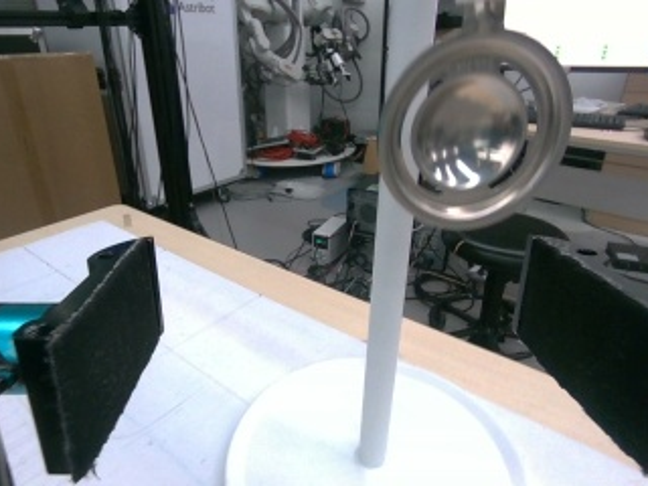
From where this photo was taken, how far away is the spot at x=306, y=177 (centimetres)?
337.2cm
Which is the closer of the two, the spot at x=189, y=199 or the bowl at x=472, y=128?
the bowl at x=472, y=128
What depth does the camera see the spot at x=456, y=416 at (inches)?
13.3in
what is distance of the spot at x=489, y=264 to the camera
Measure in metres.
1.108m
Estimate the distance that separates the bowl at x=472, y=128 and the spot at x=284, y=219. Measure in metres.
2.444m
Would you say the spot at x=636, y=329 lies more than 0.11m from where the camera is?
no
